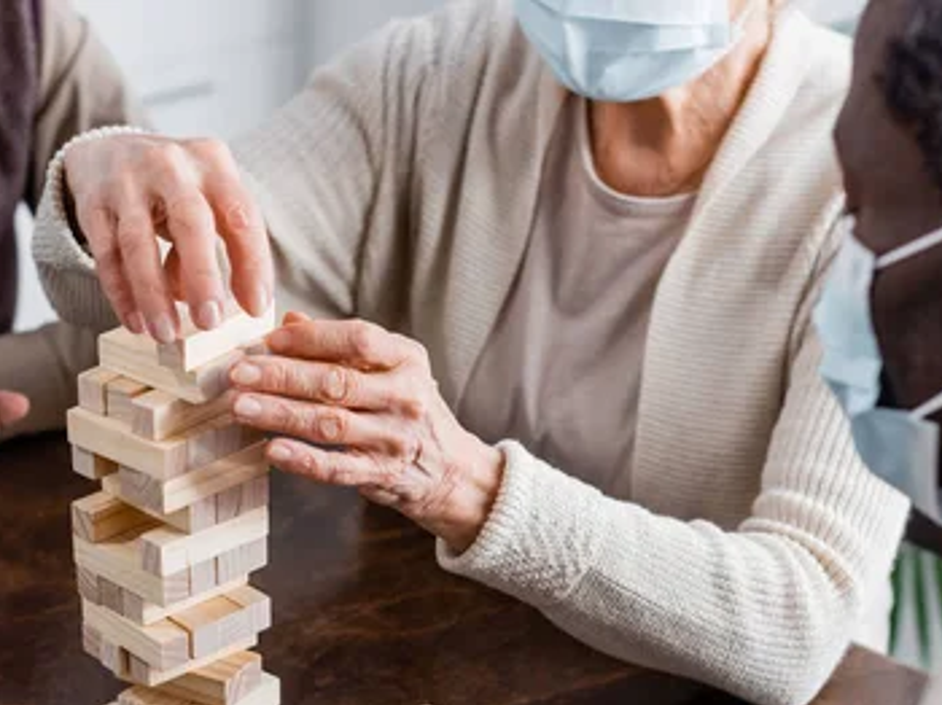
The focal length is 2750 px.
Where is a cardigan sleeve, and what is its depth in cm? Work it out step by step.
Position in the image: (703, 569)
Endpoints: (450, 569), (897, 536)
Size in pixels = √((897 − 450)² + (569 − 536)²) = 448 px
Physical size ≈ 24.1 cm
Distance = focal length × physical size / size in pixels = 2750 × 24.1 / 448 = 147.9 cm
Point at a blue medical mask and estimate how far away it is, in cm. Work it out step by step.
Position in the image: (865, 375)
Endpoints: (851, 221), (924, 515)
Size in pixels = √((924 − 851)² + (515 − 221)²) = 303 px
Physical size ≈ 13.4 cm
Distance = focal length × physical size / size in pixels = 2750 × 13.4 / 303 = 121.6 cm
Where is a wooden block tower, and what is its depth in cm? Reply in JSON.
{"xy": [173, 585], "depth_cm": 133.9}
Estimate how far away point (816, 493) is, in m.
1.533
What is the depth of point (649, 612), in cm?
147.5
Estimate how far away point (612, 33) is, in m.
1.562
